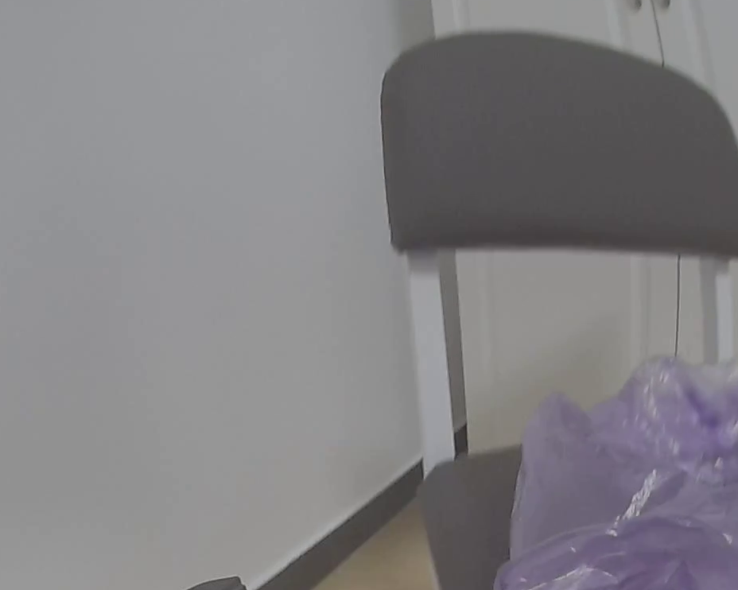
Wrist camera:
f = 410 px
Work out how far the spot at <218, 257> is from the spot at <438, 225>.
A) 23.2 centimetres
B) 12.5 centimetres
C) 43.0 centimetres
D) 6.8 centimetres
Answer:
C) 43.0 centimetres
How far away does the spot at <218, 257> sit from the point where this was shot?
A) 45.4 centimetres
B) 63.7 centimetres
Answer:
B) 63.7 centimetres
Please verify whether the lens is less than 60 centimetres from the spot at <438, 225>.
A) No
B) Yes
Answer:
B) Yes
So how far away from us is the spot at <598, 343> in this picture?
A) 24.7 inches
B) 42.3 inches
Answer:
A) 24.7 inches
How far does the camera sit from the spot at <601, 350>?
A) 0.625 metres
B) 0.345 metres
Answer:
A) 0.625 metres
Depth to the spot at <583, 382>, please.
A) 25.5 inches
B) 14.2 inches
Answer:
A) 25.5 inches
